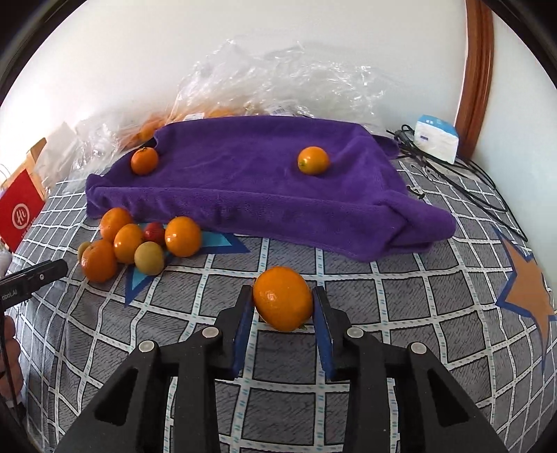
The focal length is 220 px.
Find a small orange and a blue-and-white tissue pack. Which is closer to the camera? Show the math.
Small orange: pixel (283, 301), depth ≈ 9.8 cm
Blue-and-white tissue pack: pixel (436, 137), depth ≈ 27.8 cm
Depths: 9.8 < 27.8
Closer: small orange
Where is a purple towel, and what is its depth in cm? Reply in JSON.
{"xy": [227, 173], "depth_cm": 23.4}
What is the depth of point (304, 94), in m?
0.335
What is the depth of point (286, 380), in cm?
10.2
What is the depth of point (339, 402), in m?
0.090
